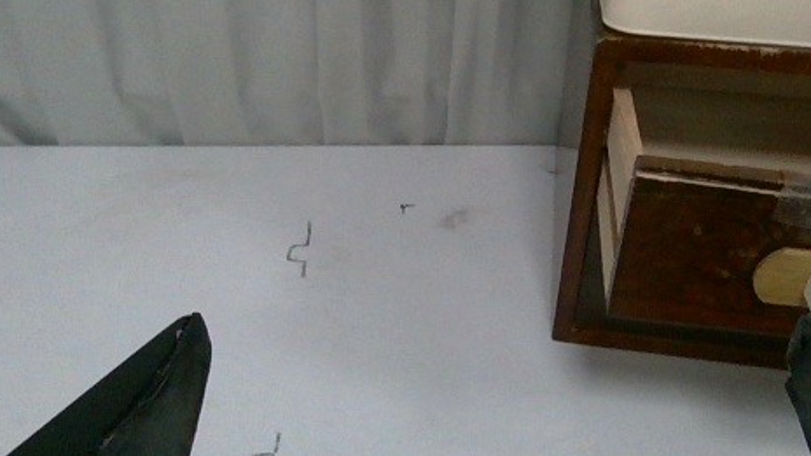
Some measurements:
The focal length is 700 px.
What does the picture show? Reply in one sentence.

A white surface with a few dark pen marks has a brown wooden cabinet with a pulled-out drawer on the right, a pale curtain behind, and dark gripper fingers at the lower edges.

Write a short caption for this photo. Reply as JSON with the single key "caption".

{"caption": "A dark wooden box with an open drawer on a white table"}

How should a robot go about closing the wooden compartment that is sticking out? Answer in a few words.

Push its front gently inward

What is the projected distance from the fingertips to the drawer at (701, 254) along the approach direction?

about 6.3 in

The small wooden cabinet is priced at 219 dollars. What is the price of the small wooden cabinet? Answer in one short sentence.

The small wooden cabinet costs 219 dollars.

